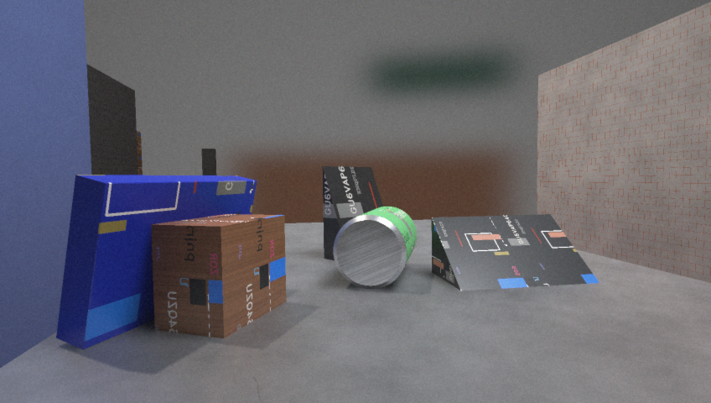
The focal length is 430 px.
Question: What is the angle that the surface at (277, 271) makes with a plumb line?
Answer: 0 deg

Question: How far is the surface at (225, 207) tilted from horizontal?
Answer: 77 deg

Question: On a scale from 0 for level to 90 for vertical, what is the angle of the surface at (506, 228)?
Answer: 37 deg

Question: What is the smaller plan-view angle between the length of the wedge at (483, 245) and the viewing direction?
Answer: 81 deg

